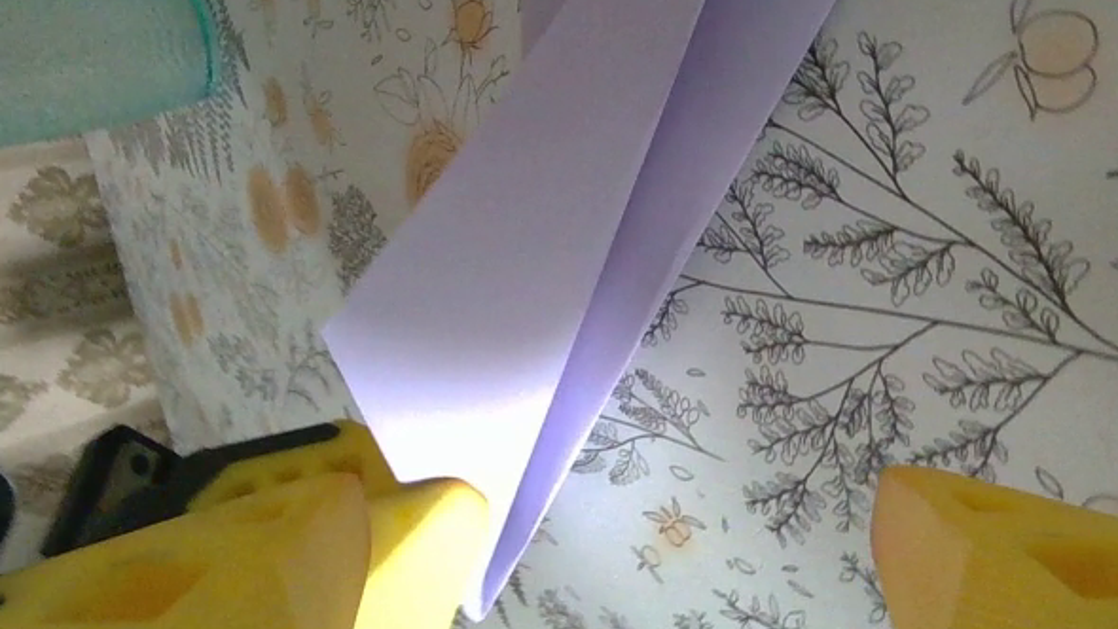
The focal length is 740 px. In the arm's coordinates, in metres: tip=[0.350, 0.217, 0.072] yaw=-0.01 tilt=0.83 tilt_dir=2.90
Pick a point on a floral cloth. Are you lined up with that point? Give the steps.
Floral cloth: pixel (950, 271)
Spot straight below the gripper: (855, 361)
Offset right in the image ≈ 0.015 m
Offset up in the image ≈ 0.020 m
Image right, in the arm's axes = (cos(yaw), sin(yaw)) = (cos(-0.01), sin(-0.01)) = (1.000, -0.010)
Image up, in the arm's axes = (-sin(yaw), cos(yaw)) = (0.010, 1.000)
Move = offset right * image right + offset up * image up = 0.015 * (1.000, -0.010) + 0.020 * (0.010, 1.000) = (0.015, 0.020) m
New position = tip + move = (0.350, 0.217) + (0.015, 0.020) = (0.365, 0.237) m
Distance to move = sqrt(0.015^2 + 0.020^2) = 0.025 m
Lined up (within 0.02 m)? 0.025 >= 0.02, so no
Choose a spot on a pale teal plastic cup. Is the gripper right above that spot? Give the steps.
Pale teal plastic cup: pixel (107, 46)
Spot straight below the gripper: (855, 361)
Offset right in the image ≈ -0.292 m
Offset up in the image ≈ 0.054 m
Image right, in the arm's axes = (cos(yaw), sin(yaw)) = (cos(-0.01), sin(-0.01)) = (1.000, -0.010)
Image up, in the arm's axes = (-sin(yaw), cos(yaw)) = (0.010, 1.000)
Move = offset right * image right + offset up * image up = -0.292 * (1.000, -0.010) + 0.054 * (0.010, 1.000) = (-0.291, 0.057) m
New position = tip + move = (0.350, 0.217) + (-0.291, 0.057) = (0.059, 0.274) m
Distance to move = sqrt((-0.291)^2 + 0.057^2) = 0.297 m
Lined up (within 0.02 m)? 0.297 >= 0.02, so no
